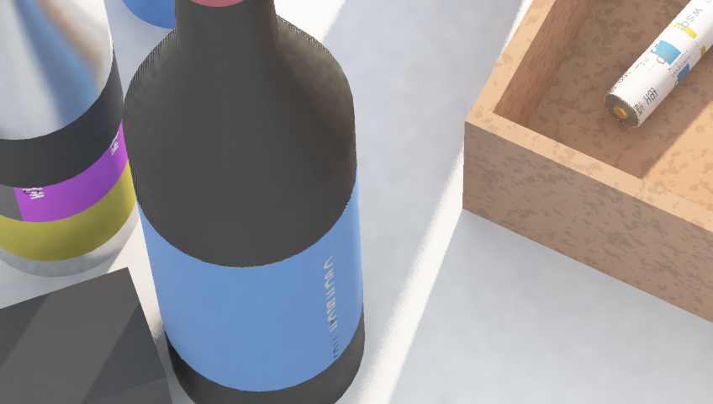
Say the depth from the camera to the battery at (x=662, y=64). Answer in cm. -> 111.1 cm
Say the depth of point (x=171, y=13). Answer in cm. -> 113.1 cm
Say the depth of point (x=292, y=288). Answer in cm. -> 95.8 cm
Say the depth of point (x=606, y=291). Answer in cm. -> 109.2 cm
